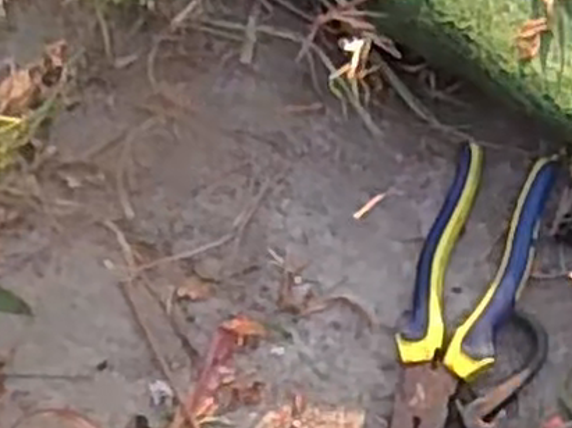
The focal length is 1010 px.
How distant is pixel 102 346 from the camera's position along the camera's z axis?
1.950 ft

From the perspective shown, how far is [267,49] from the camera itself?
62.2 cm

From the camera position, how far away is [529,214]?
1.795 ft

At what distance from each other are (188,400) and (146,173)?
13.6 centimetres

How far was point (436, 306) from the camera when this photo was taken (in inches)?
21.83

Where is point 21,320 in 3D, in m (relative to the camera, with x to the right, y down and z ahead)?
(-0.146, 0.062, 0.606)

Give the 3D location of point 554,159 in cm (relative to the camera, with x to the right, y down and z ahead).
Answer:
(15.0, -3.1, 55.2)

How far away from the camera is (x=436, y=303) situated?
0.56 meters

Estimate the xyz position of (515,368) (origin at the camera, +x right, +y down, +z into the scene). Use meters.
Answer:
(0.128, 0.086, 0.545)

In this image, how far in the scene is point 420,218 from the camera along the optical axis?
0.57 meters

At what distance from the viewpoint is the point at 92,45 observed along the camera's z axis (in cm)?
63.3

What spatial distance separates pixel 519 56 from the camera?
535 millimetres

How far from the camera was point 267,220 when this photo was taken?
59.3 centimetres
